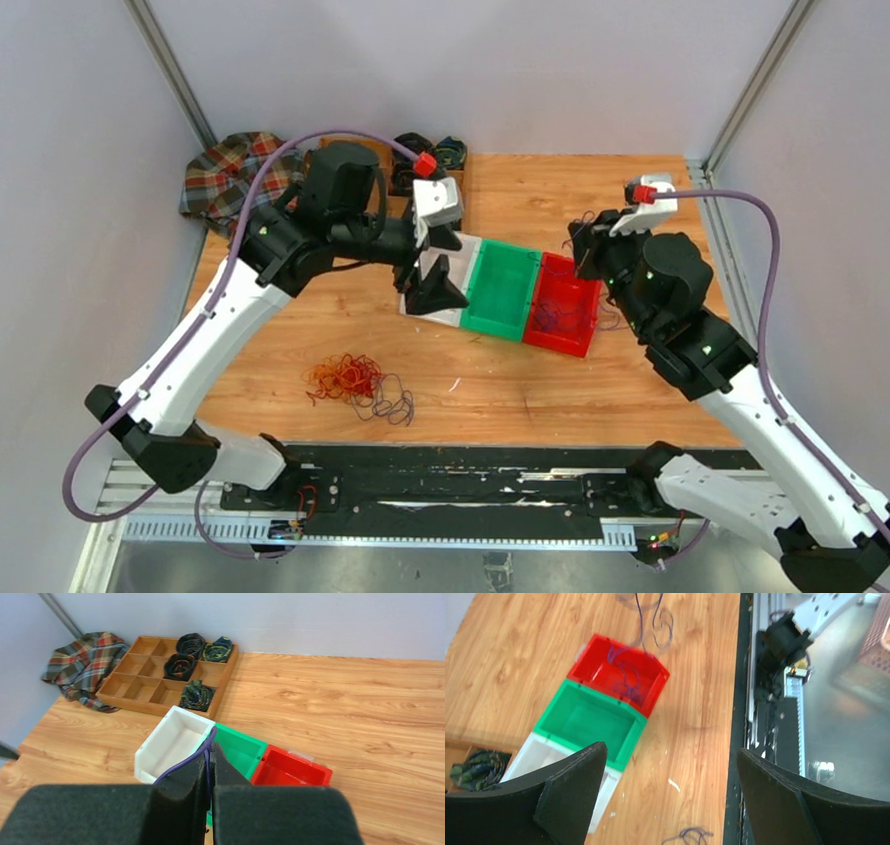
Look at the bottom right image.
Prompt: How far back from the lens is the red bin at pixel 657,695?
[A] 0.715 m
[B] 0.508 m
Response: B

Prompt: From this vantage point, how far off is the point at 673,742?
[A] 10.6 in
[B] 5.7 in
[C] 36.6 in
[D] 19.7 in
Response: D

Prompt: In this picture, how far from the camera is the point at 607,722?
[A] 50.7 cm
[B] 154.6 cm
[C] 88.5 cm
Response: A

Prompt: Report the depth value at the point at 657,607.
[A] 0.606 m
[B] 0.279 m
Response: A

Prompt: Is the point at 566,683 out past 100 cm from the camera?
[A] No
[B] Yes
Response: A

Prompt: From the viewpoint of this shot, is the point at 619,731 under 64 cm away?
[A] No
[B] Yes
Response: B

